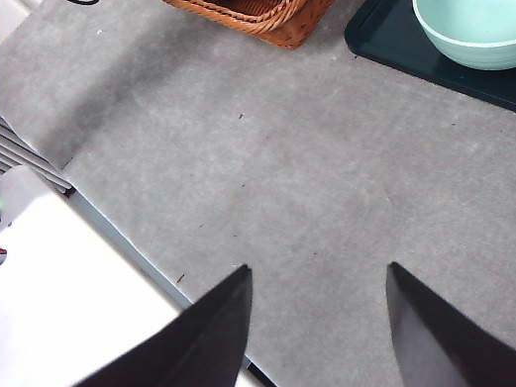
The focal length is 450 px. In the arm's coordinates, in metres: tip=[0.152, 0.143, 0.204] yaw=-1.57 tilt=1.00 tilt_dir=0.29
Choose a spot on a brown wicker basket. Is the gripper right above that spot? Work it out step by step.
Brown wicker basket: pixel (285, 20)
Where the gripper would land: (438, 375)
Offset right in the picture ≈ -0.079 m
Offset up in the picture ≈ 0.271 m
Picture right, in the arm's axes = (cos(yaw), sin(yaw)) = (cos(-1.57), sin(-1.57)) = (0.001, -1.000)
Picture up, in the arm's axes = (-sin(yaw), cos(yaw)) = (1.000, 0.001)
Move = offset right × picture right + offset up × picture up = -0.079 × (0.001, -1.000) + 0.271 × (1.000, 0.001) = (0.271, 0.079) m
Target = tip + move = (0.152, 0.143) + (0.271, 0.079) = (0.423, 0.222) m
Length of the move = √(0.271² + 0.079²) = 0.282 m
Lined up (within 0.02 m)? 0.282 ≥ 0.02, so no
